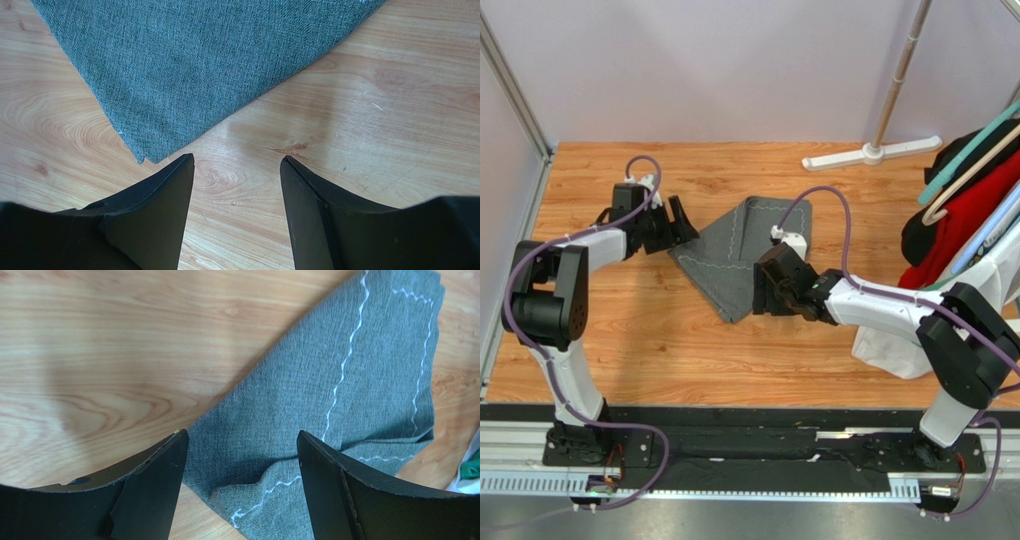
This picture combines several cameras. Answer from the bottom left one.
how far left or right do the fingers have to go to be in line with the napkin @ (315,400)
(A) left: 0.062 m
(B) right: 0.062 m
(B)
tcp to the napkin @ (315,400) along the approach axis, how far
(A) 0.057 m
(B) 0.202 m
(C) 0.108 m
(A)
